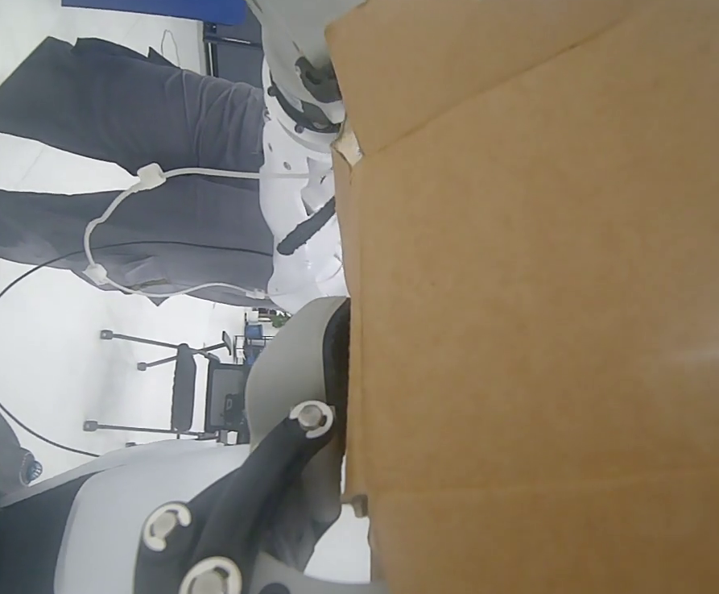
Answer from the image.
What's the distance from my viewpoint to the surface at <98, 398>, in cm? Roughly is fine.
That's 187 cm.
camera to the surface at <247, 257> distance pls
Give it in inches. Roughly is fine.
About 28 in.
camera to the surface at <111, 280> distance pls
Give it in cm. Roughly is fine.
Maybe 73 cm.
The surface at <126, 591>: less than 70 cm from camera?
Yep
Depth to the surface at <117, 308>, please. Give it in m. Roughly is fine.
Depth: 2.12 m.
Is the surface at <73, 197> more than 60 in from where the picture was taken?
Nope
